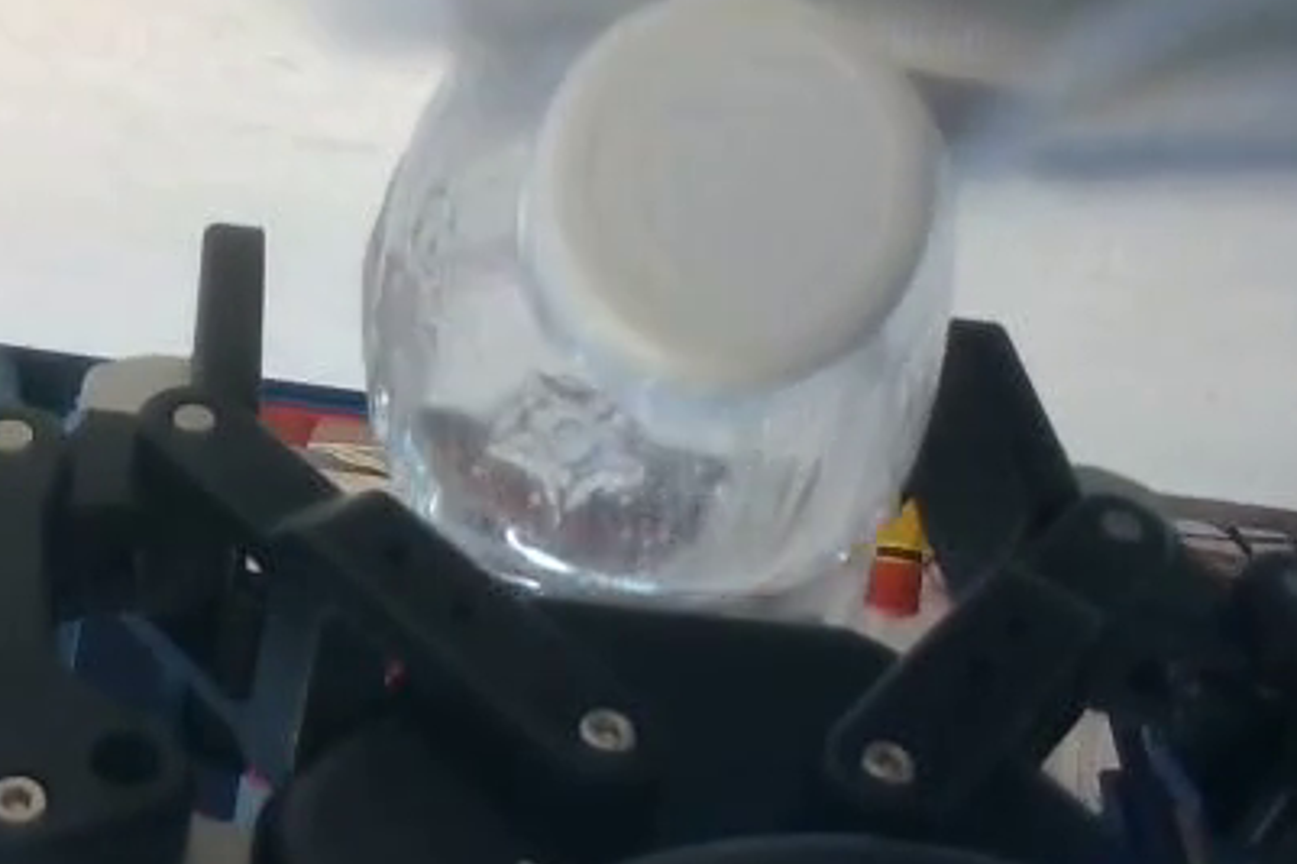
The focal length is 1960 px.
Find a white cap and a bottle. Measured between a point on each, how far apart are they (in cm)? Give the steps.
White cap: at (735, 163), depth ≈ 15.5 cm
Bottle: at (658, 260), depth ≈ 15.5 cm
Gap in the image plane ≈ 1.0 cm
Depth gap = 15.5 - 15.5 = 0.0 cm
Distance = sqrt(gap in the image plane^2 + depth gap^2) = sqrt(1.0^2 + 0.0^2) = 1.0 cm
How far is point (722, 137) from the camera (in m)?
0.155
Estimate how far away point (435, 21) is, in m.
0.234
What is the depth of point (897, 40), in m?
0.212
